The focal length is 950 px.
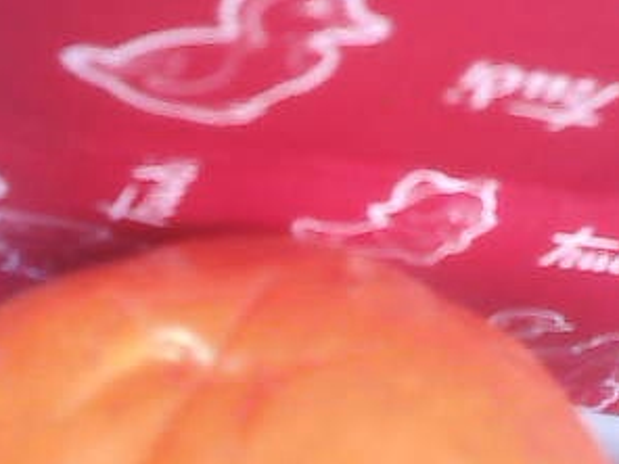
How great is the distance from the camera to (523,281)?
105 mm

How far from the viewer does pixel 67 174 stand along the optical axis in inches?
3.58

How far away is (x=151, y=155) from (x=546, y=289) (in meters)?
0.048

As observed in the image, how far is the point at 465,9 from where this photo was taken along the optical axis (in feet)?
0.224

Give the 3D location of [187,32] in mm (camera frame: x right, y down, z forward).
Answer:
(-9, -15, 72)

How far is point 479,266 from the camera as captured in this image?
3.98 inches

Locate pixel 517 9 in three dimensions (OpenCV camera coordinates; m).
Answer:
(0.015, -0.016, 0.068)

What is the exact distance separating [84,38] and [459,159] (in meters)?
0.034

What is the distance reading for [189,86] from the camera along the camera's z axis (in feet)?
0.257

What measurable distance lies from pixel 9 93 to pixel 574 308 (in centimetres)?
6.8

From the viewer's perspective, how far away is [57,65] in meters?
0.077

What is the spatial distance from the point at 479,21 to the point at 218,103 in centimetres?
2.3

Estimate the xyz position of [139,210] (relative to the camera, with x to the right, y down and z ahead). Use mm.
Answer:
(-17, -2, 96)

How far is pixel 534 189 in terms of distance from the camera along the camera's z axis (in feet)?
0.290

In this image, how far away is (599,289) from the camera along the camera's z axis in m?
0.108

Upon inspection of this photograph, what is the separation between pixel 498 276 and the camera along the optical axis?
10.4cm

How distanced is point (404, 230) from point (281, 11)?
1.27 inches

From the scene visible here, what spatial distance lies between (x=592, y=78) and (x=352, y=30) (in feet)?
0.065
